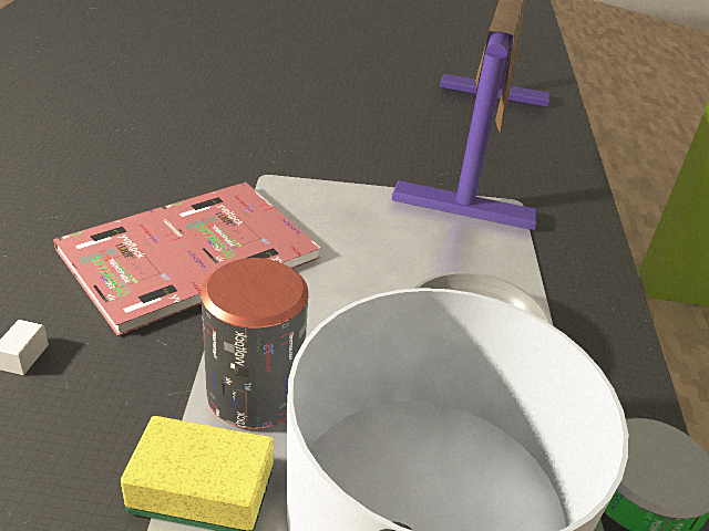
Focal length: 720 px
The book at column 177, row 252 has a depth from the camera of sixty-eight centimetres.
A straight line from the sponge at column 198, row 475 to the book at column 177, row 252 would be twenty-seven centimetres long.
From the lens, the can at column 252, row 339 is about forty-eight centimetres away.
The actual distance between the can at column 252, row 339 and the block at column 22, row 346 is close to twenty centimetres.
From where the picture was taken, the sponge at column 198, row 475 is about forty-six centimetres away.
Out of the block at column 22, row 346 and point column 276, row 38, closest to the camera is the block at column 22, row 346.
